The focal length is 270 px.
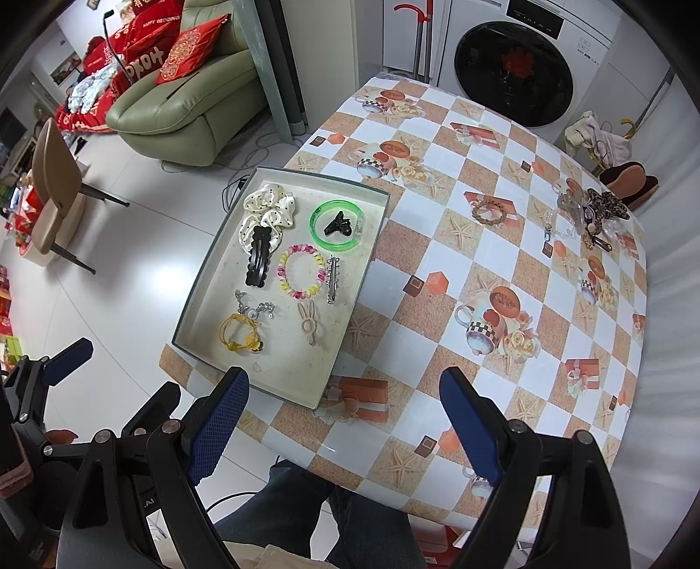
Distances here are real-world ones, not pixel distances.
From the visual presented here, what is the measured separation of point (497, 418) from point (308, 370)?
0.868ft

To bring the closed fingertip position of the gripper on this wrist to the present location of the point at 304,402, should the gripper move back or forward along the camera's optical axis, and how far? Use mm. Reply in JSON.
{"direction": "forward", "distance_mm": 169}

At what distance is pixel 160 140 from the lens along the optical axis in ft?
2.745

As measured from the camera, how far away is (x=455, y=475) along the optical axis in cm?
27.1

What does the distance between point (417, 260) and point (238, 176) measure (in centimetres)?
109.4

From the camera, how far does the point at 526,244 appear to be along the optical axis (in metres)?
0.346

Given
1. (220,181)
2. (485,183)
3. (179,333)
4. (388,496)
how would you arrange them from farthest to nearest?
(220,181) → (485,183) → (179,333) → (388,496)

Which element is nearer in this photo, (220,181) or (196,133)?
(196,133)

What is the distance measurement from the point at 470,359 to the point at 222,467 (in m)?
0.963

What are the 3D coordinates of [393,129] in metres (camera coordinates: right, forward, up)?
(0.092, 0.417, 0.310)

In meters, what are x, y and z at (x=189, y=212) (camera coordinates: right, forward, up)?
(-0.728, 1.081, 0.411)

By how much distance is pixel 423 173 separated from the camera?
38.8 cm

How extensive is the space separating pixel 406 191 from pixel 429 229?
0.071m

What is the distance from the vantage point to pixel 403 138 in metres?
0.411

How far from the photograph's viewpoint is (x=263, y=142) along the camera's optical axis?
115.2cm

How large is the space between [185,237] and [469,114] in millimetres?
1166

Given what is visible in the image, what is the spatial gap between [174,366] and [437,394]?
1.192 ft

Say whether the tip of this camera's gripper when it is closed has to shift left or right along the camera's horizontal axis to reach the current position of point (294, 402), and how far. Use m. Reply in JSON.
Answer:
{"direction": "left", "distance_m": 0.056}

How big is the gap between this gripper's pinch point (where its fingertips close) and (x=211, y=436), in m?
0.071

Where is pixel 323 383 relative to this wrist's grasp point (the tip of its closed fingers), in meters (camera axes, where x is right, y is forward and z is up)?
(-0.024, 0.185, -0.065)

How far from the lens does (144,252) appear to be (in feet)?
3.448

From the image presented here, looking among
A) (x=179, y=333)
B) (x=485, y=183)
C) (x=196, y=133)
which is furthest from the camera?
(x=196, y=133)

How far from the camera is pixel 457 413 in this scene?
0.310 feet

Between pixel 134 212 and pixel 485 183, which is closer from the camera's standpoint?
pixel 485 183

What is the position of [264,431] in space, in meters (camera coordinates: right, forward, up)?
(-0.099, 0.299, -0.167)

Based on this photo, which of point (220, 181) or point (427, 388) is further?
point (220, 181)

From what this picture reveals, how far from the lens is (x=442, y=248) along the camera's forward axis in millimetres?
352
